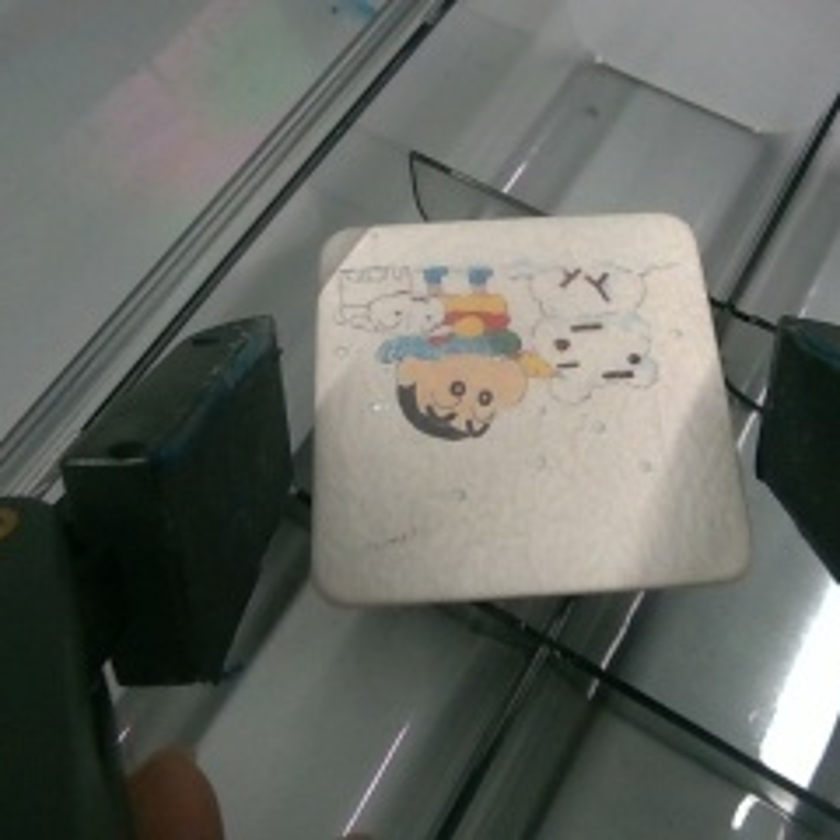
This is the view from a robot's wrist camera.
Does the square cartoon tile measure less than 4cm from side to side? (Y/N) N
